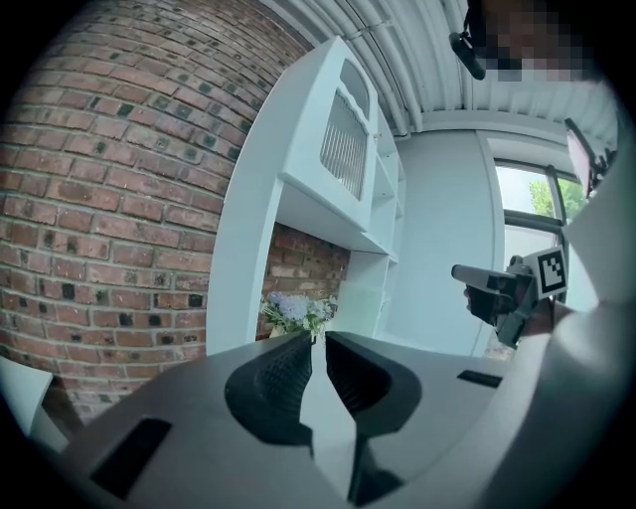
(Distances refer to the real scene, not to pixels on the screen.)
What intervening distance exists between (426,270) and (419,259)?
0.098 metres

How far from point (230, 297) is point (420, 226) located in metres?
1.299

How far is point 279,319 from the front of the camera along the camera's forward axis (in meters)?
0.334

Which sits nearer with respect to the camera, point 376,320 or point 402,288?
point 376,320

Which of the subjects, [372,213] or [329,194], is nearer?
[329,194]

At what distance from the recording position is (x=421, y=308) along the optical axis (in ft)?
3.115

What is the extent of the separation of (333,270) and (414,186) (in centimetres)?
103.9

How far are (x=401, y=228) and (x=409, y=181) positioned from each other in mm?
535

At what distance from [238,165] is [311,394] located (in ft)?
2.267

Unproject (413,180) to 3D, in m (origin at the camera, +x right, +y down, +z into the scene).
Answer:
(0.846, -0.660, 1.121)

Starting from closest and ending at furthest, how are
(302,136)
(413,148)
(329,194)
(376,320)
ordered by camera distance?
(302,136), (329,194), (376,320), (413,148)

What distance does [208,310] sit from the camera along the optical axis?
318mm

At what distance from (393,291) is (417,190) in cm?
88.7

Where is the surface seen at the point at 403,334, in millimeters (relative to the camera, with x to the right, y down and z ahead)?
(656, 613, 982)

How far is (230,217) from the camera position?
0.944 feet

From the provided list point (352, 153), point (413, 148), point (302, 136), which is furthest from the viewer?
point (413, 148)

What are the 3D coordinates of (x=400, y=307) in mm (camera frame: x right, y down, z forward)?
(635, 408, 1036)

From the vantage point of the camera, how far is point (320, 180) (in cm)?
23.8

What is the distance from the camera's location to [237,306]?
0.215 m

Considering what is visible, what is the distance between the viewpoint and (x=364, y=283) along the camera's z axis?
0.815 m

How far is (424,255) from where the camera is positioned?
1.001 meters

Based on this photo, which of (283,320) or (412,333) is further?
(412,333)

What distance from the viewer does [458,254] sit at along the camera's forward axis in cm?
85.8
